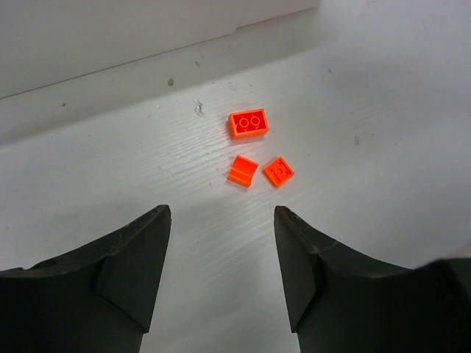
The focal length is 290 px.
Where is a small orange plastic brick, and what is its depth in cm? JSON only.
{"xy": [243, 169], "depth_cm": 19.2}
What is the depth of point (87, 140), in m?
0.182
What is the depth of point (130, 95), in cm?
19.3
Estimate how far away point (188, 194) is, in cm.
18.7
